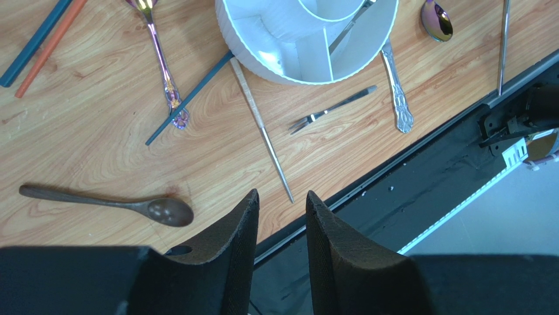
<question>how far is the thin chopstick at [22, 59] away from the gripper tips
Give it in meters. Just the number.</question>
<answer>0.272</answer>
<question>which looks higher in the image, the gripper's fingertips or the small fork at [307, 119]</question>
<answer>the small fork at [307, 119]</answer>
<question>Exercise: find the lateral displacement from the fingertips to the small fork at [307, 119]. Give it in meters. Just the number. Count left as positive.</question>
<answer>-0.028</answer>
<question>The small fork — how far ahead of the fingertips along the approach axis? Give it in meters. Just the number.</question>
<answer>0.171</answer>
